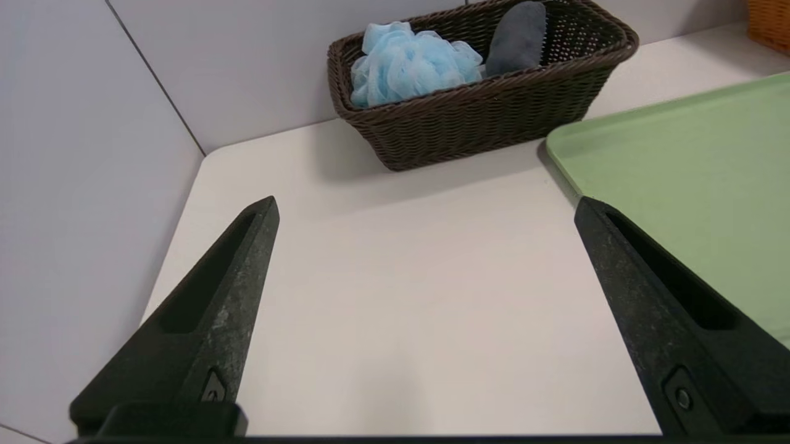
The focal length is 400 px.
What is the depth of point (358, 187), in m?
0.450
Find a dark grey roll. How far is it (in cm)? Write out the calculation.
Location: (517, 36)
Endpoints: (493, 35), (543, 45)
Size in pixels = sqrt((543 - 493)^2 + (45 - 35)^2) = 51 px
True size: about 5.6 cm
Depth = focal length * true size / size in pixels = 400 * 5.6 / 51 = 43.9 cm
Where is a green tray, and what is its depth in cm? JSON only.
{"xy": [690, 166], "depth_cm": 36.5}
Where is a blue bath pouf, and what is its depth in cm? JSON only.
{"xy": [410, 61], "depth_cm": 38.8}
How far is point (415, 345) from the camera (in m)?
0.301
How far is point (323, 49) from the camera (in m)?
0.510
